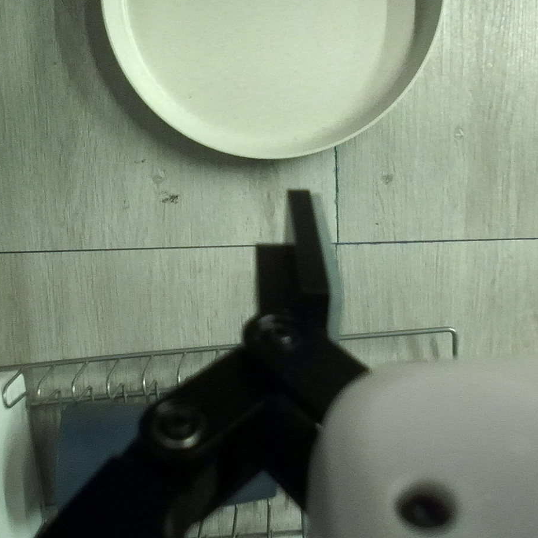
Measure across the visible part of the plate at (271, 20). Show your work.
Physical size ~ 24.2 cm
Opposite edges: (106, 30), (436, 30)
Size in the image = 436 - 106 = 330 px
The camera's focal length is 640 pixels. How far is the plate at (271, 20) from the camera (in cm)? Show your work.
Distance = focal length * physical size / size in the image = 640 * 24.2 / 330 = 46.9 cm
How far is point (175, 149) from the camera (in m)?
0.498
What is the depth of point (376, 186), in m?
0.493
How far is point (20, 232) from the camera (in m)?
0.511
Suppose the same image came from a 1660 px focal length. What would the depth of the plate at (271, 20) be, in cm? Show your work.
Distance = focal length * physical size / size in the image = 1660 * 24.2 / 330 = 121.7 cm
